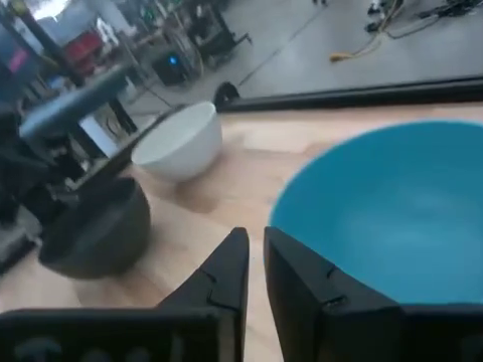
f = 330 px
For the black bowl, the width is 0.126 metres.
